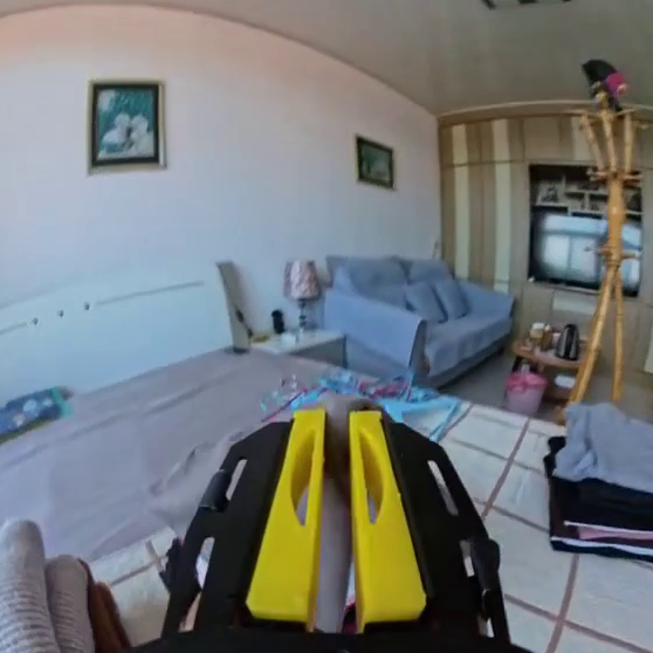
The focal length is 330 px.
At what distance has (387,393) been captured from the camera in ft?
3.66

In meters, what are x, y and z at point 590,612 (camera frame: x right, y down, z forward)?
(0.465, 0.440, 0.294)

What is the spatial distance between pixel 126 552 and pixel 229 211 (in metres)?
2.37

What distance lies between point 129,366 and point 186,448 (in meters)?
1.24

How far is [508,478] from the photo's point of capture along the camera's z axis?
2.299 ft

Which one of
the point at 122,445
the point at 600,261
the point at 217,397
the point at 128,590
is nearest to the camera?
the point at 128,590

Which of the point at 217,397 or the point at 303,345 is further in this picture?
the point at 303,345

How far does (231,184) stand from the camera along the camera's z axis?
7.972 feet

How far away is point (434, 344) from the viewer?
8.134 feet

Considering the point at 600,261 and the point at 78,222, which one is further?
the point at 600,261

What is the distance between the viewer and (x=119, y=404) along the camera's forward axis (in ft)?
4.56

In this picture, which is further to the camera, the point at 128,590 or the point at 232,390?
the point at 232,390

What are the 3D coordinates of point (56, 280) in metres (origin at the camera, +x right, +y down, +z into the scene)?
(-1.629, -0.391, 1.639)

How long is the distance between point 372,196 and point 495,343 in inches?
82.88

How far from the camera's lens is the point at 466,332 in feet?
9.53

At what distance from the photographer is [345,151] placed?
319.7cm

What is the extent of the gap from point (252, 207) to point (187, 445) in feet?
6.80

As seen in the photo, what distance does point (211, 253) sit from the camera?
2.35 m

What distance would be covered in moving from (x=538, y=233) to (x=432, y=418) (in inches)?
150.61

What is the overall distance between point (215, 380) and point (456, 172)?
4279 millimetres

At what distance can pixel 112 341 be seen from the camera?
6.026ft

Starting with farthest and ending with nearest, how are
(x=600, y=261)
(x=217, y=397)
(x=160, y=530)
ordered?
(x=600, y=261) → (x=217, y=397) → (x=160, y=530)

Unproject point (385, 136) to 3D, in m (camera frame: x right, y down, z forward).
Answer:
(0.667, -2.253, 3.577)
